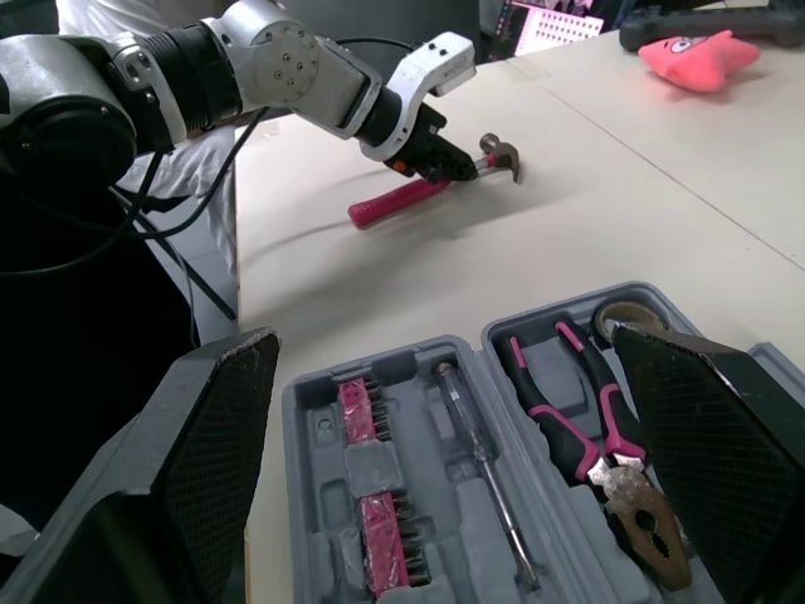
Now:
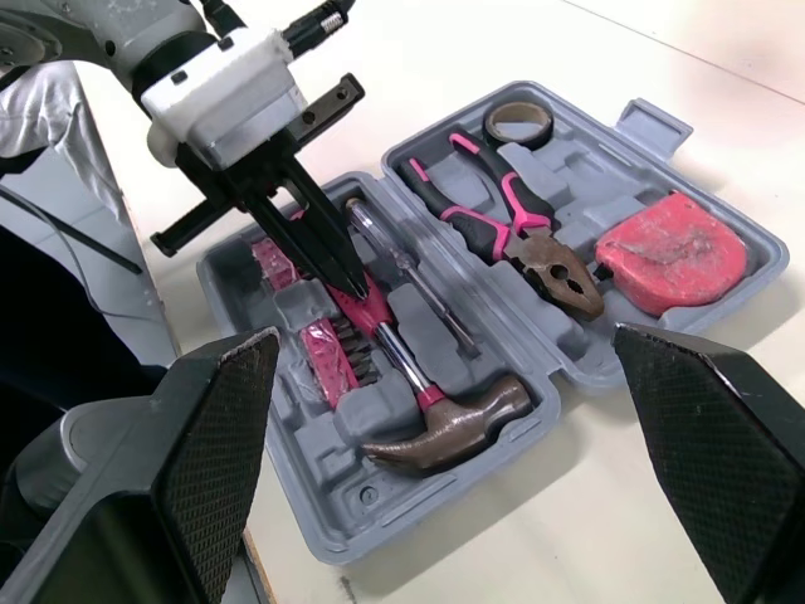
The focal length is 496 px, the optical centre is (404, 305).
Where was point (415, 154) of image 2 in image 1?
[517, 332]
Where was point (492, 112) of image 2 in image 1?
[604, 307]
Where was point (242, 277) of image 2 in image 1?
[321, 414]
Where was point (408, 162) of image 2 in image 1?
[508, 341]
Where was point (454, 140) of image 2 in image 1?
[560, 329]
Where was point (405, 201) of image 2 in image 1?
[496, 384]
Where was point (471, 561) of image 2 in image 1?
out of view
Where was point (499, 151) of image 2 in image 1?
[604, 354]
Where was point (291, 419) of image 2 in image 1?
[329, 598]
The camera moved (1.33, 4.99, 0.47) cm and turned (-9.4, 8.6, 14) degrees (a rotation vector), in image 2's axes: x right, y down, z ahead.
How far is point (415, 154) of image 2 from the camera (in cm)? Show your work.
In image 1: (517, 332)
Lens distortion: small
With the camera's turn undone = (517, 332) rotated by (9.4, -8.6, -14) degrees = (435, 232)
Disparity in y = 232 - 154 = 78 px
Pixels from centre = 232 - 305 = -73 px
Depth = (focal length * move down - pixels from centre * move ahead) / disparity = (496 * 4.99 - (-73) * 0.47) / 78 = (2475.04 - (-34.31)) / 78 = 2509.35 / 78 = 32.2 cm
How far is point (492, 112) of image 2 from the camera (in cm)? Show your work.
In image 1: (604, 307)
Lens distortion: small
With the camera's turn undone = (604, 307) rotated by (9.4, -8.6, -14) degrees = (510, 189)
Disparity in y = 189 - 112 = 77 px
Pixels from centre = 189 - 305 = -116 px
Depth = (focal length * move down - pixels from centre * move ahead) / disparity = (496 * 4.99 - (-116) * 0.47) / 77 = (2475.04 - (-54.52)) / 77 = 2529.56 / 77 = 32.9 cm
